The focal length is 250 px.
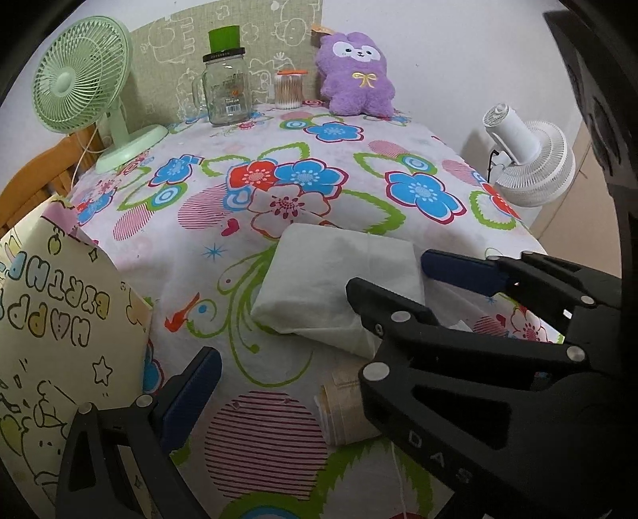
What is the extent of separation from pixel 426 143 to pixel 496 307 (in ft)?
0.907

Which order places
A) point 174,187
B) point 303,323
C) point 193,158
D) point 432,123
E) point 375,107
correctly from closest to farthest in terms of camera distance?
point 303,323 < point 174,187 < point 193,158 < point 375,107 < point 432,123

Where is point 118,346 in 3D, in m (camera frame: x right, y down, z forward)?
(-0.098, 0.033, 0.085)

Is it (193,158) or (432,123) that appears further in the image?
(432,123)

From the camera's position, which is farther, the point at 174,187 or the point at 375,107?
the point at 375,107

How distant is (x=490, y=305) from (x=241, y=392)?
0.532 ft

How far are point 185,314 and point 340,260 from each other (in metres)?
0.097

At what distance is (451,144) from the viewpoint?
0.571 metres

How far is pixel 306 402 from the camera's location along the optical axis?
10.6cm

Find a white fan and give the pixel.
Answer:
(526, 160)

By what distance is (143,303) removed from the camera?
11.9cm

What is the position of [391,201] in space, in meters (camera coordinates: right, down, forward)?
(0.061, -0.068, 0.199)

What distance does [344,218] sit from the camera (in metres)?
0.183

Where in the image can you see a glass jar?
(227, 92)

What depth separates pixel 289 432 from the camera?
9.7cm

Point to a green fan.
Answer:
(88, 84)

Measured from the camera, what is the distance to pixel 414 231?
0.580 ft

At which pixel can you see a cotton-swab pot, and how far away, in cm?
(289, 90), 36.0 cm

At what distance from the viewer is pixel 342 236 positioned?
0.143m

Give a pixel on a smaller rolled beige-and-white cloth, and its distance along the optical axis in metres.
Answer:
(343,411), 0.092 metres

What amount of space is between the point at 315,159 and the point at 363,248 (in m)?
0.156

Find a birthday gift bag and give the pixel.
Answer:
[52, 351]

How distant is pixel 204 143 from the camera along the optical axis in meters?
0.293
